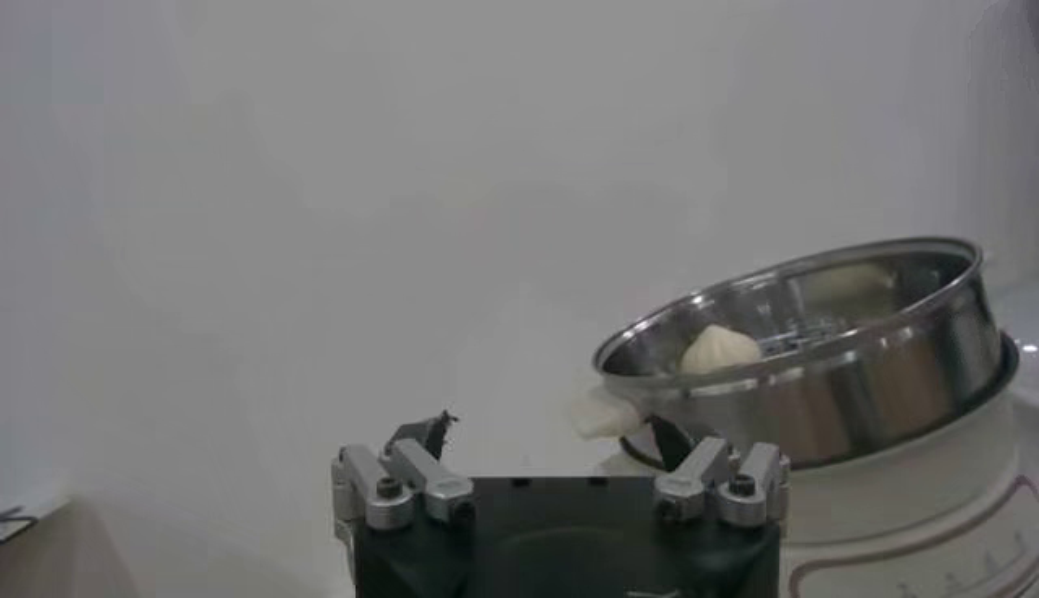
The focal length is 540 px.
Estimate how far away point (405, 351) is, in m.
0.701
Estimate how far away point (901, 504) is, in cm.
32.1
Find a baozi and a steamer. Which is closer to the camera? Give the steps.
Baozi: at (719, 348), depth ~ 48.8 cm
Steamer: at (846, 374), depth ~ 31.7 cm
Comparison: 31.7 < 48.8
Closer to the camera: steamer
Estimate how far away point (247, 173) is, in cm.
66.0
